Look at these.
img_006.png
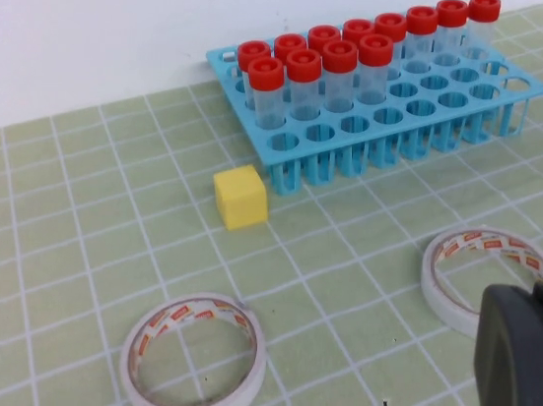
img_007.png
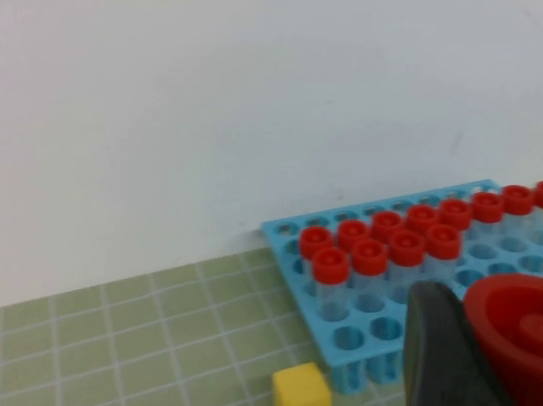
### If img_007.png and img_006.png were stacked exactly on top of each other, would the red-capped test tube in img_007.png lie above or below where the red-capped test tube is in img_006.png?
below

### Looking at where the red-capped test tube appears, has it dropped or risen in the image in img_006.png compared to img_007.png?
risen

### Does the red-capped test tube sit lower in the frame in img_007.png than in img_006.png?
yes

